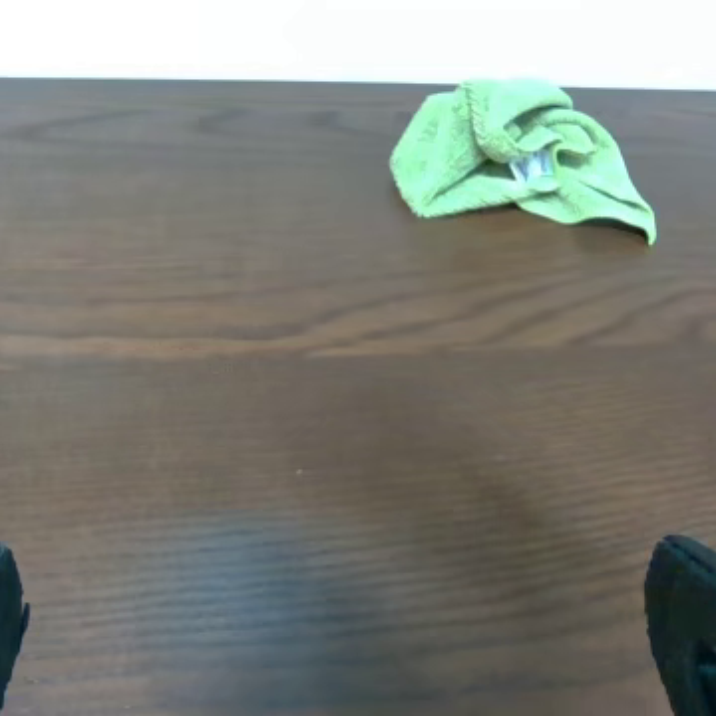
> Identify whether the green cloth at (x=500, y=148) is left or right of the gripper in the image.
Right.
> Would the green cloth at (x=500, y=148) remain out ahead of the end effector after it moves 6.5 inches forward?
Yes.
